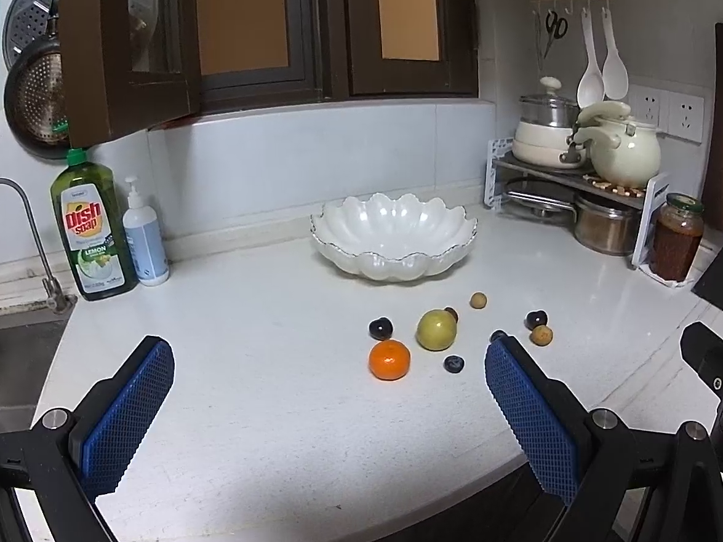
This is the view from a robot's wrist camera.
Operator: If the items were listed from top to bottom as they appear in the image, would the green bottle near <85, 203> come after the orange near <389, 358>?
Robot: no
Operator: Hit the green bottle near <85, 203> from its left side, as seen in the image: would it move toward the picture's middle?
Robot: yes
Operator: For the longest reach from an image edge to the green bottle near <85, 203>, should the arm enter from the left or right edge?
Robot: right
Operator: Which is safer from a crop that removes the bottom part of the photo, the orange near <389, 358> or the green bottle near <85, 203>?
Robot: the green bottle
